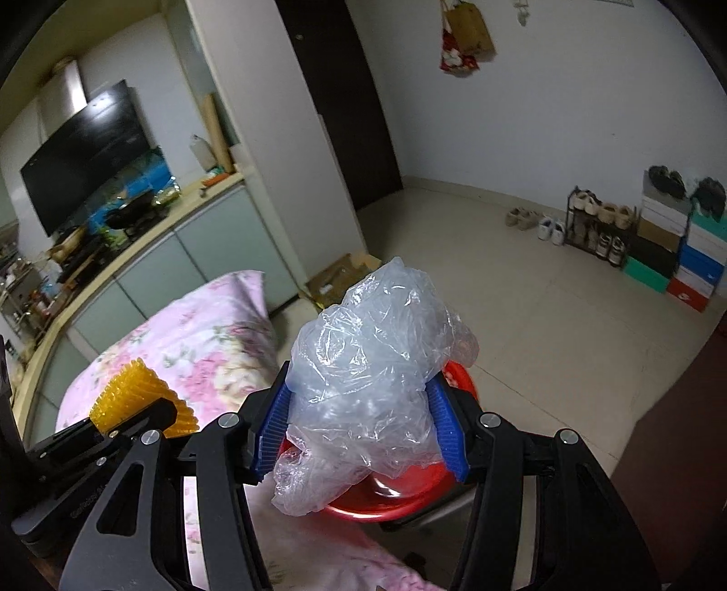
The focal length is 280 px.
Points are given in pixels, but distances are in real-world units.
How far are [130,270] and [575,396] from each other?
182.2 cm

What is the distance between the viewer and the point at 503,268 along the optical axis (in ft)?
4.17

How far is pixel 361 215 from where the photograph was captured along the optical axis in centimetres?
215.0

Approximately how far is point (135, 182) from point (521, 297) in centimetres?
215.0

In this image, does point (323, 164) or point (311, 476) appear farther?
point (323, 164)

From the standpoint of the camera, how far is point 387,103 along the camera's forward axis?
6.087 feet

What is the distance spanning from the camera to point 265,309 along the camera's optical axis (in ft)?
1.66

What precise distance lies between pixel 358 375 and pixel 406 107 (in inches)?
88.94

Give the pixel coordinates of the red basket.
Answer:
(400,493)

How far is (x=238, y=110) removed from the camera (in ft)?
2.39

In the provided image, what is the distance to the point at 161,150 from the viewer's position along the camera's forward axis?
3.775 feet

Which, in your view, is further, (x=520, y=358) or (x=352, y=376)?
(x=520, y=358)

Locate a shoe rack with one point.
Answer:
(599,227)

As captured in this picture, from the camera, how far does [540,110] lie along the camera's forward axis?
1.04m

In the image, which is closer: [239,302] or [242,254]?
[239,302]

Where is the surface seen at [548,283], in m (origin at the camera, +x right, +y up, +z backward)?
(0.886, 0.072, -1.109)

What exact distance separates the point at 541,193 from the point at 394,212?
3.539 ft

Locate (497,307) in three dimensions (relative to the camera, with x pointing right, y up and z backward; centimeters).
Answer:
(59.2, -3.7, -111.8)

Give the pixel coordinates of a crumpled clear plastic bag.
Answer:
[373, 363]

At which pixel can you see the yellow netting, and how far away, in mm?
(136,395), 116 mm

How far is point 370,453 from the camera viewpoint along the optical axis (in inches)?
3.83
